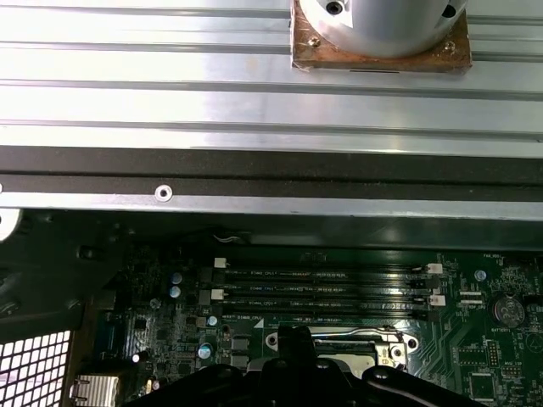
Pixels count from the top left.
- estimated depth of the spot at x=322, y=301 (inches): 9.1
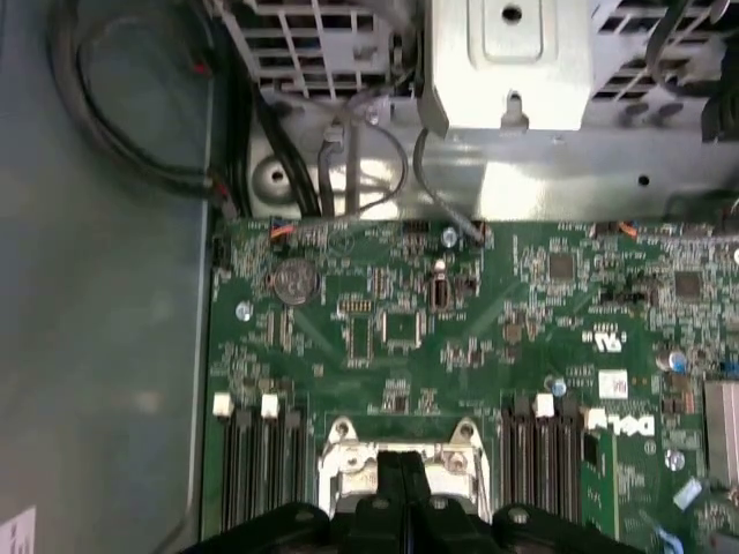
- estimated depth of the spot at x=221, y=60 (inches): 7.5
